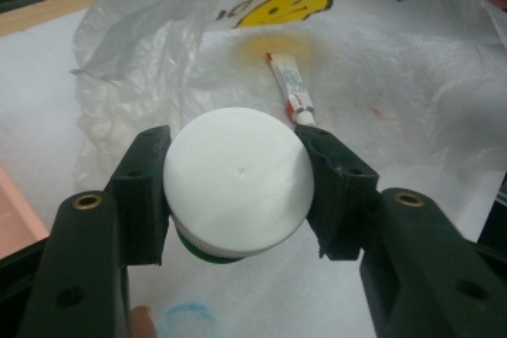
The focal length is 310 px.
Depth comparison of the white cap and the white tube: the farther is the white tube.
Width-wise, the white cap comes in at 3.6 centimetres.
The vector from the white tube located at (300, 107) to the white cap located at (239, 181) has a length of 23.0 centimetres.
